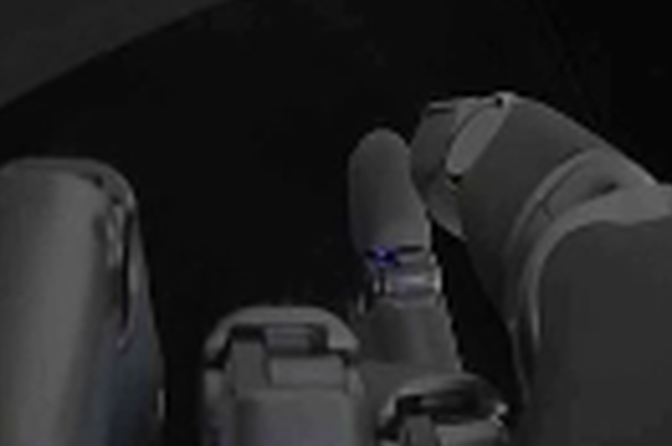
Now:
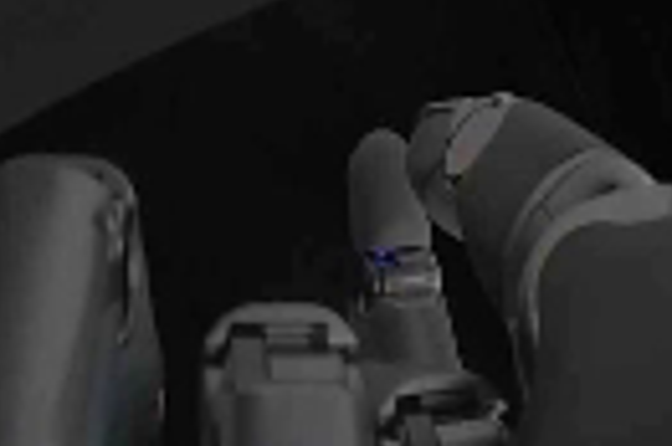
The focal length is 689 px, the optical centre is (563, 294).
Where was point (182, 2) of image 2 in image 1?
out of view
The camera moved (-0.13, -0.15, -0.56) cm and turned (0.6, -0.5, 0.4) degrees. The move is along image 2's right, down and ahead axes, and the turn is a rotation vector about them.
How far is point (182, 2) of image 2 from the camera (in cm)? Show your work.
Same point in image 1: out of view, so can't triangulate
Depth ≈ 29.6 cm
